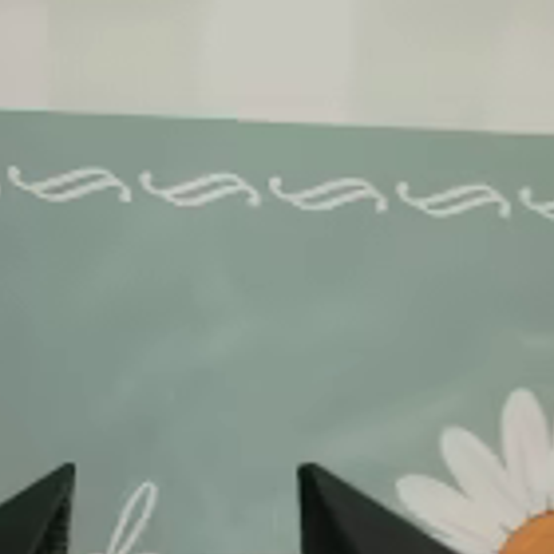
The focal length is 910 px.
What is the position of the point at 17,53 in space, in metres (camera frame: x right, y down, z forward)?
(-0.070, -0.061, 0.242)

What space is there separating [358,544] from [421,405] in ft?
0.452

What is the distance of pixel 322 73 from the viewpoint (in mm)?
257

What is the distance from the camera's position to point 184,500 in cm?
28.6

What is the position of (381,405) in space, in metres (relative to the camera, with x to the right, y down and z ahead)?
(0.033, 0.040, 0.287)

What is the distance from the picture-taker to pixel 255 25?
25.1 cm

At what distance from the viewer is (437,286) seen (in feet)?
0.918

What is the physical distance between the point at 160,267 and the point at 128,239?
0.012 m

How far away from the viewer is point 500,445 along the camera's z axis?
0.298 metres

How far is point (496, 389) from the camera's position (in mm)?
292

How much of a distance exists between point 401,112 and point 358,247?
0.132ft

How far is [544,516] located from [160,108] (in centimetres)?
18.2

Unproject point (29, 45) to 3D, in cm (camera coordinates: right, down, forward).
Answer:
(-6.7, -6.3, 24.2)

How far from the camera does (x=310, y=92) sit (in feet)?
0.847

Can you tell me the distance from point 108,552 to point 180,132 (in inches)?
5.39

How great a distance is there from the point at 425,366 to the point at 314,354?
1.38 inches

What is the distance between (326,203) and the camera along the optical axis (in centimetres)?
26.7

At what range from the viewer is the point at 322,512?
17.5 centimetres
